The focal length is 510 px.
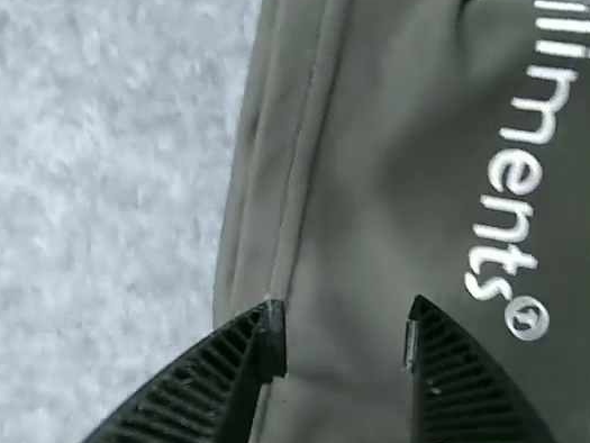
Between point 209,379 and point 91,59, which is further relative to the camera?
point 91,59

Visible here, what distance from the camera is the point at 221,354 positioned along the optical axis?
4.38 inches

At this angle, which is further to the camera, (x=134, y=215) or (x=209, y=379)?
(x=134, y=215)

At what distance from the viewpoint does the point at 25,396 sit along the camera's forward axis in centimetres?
17.5

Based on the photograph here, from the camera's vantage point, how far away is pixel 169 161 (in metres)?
0.149

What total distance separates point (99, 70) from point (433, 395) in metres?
0.118

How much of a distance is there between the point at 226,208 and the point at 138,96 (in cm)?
3.9

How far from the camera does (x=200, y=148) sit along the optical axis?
147 mm

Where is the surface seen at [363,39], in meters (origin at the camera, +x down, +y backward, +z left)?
(-0.046, -0.132, -0.018)

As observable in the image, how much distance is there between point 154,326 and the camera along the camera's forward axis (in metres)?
0.163

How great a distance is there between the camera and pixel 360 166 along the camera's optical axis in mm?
138

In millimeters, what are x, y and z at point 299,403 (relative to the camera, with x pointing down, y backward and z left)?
(60, -167, -1)

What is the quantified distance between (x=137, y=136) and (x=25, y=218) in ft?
0.146

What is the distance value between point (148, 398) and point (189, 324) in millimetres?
68

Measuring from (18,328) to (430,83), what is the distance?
0.484 feet

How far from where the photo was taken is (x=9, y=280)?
16.3 centimetres

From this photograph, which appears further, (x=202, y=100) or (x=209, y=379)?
(x=202, y=100)

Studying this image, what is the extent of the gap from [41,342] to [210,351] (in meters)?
0.089

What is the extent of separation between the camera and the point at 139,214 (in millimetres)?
154

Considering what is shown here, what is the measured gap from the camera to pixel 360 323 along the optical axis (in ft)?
0.504

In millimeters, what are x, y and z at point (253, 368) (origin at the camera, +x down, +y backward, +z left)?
(33, -114, 9)
